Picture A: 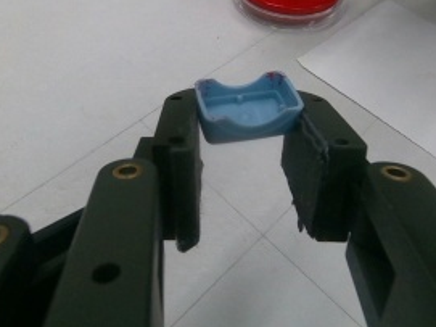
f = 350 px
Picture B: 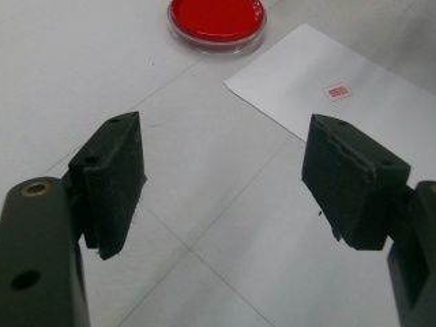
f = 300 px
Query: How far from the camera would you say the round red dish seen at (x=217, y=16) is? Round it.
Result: 23 centimetres
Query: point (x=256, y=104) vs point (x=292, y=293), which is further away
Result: Point (x=256, y=104)
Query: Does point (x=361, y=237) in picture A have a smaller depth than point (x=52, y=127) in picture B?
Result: Yep
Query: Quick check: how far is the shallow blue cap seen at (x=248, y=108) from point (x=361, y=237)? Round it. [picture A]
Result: 5 centimetres
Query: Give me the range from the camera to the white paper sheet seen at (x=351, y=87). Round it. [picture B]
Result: 22 centimetres
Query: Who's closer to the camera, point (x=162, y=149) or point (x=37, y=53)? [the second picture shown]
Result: Point (x=162, y=149)
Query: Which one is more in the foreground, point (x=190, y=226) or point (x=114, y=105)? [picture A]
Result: Point (x=190, y=226)
